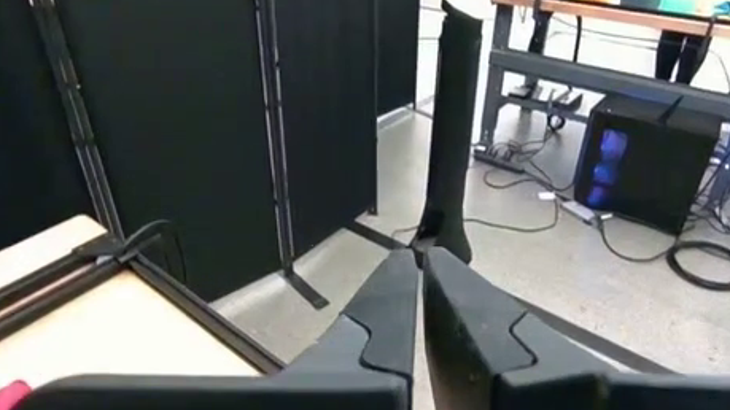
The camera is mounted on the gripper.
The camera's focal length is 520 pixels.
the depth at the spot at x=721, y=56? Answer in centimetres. approximately 233.3 centimetres
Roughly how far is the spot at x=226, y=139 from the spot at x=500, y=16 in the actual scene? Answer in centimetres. approximately 171.0 centimetres
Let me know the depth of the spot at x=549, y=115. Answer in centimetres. approximately 312.5 centimetres
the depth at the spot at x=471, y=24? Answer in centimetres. approximately 149.5 centimetres
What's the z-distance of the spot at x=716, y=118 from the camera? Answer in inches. approximately 79.8 inches
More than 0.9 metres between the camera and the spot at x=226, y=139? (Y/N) Y
